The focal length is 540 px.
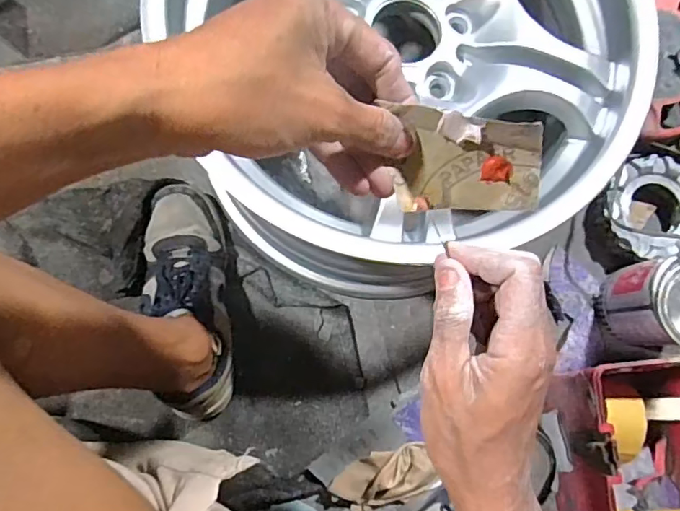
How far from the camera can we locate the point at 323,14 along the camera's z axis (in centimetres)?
23.7

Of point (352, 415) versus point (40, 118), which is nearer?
point (40, 118)

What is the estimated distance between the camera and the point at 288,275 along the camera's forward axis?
66.9cm

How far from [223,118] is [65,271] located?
1.802ft

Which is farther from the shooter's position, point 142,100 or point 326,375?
point 326,375

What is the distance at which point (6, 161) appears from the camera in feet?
0.626

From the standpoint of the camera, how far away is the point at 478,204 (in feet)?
0.977

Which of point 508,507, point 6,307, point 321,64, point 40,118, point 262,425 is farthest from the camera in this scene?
point 262,425

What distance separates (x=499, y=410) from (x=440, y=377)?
0.112ft

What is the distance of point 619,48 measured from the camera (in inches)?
20.60

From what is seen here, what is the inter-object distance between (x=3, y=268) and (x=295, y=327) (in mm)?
359

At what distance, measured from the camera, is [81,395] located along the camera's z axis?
647 millimetres

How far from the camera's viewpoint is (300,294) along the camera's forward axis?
66.6cm

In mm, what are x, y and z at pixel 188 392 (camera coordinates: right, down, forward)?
(-153, 140, 556)

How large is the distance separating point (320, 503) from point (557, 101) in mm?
524

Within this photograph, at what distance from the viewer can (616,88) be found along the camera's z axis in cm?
51.3

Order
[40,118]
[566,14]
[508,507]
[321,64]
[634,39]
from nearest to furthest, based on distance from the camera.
[40,118], [321,64], [508,507], [634,39], [566,14]

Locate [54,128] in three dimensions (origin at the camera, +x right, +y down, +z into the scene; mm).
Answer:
(-97, -43, 193)

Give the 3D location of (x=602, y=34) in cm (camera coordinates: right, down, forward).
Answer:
(26.3, -22.1, 53.9)

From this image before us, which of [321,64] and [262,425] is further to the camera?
[262,425]

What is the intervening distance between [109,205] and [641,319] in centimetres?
64.1

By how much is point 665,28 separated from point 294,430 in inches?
25.92

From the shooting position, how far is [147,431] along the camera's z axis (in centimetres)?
64.1
